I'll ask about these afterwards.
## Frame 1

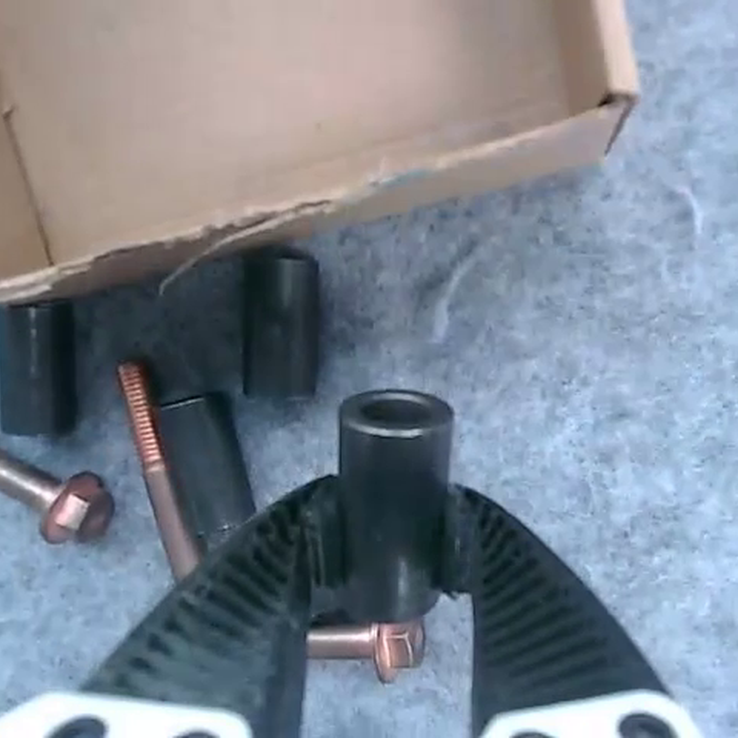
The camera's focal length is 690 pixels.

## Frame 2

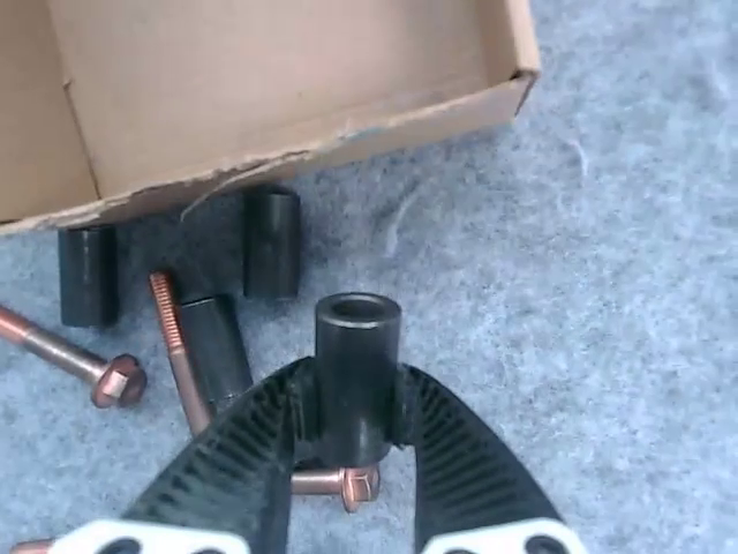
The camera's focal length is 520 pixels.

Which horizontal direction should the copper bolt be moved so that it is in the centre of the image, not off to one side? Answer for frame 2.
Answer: right
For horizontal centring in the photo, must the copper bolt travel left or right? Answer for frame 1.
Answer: right
